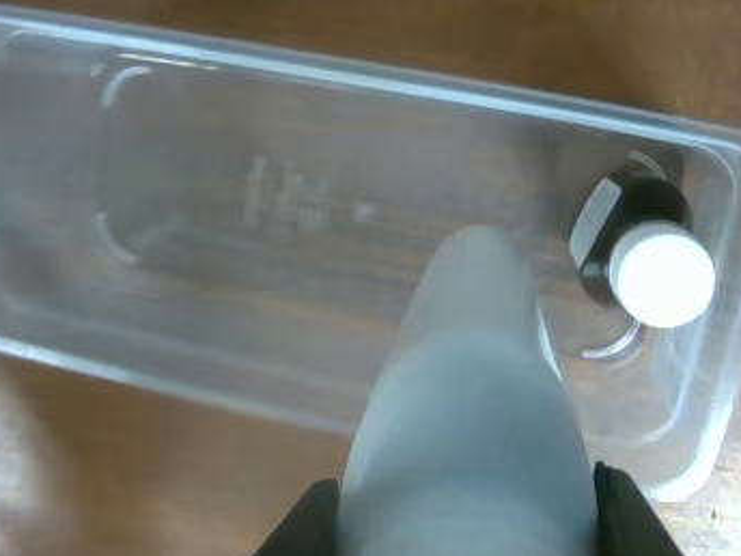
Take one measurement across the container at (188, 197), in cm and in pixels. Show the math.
Actual span ≈ 19.1 cm
Opposite edges: (287, 420), (361, 63)
Span in the image = √((361 - 287)² + (420 - 63)²) = 365 px
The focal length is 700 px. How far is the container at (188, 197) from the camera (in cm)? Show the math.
Distance = focal length · actual span / span in the image = 700 · 19.1 / 365 = 36.6 cm
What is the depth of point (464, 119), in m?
0.33
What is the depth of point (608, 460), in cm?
35.6
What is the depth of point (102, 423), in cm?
39.8
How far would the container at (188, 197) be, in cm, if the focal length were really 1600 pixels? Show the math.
Distance = focal length · actual span / span in the image = 1600 · 19.1 / 365 = 83.7 cm
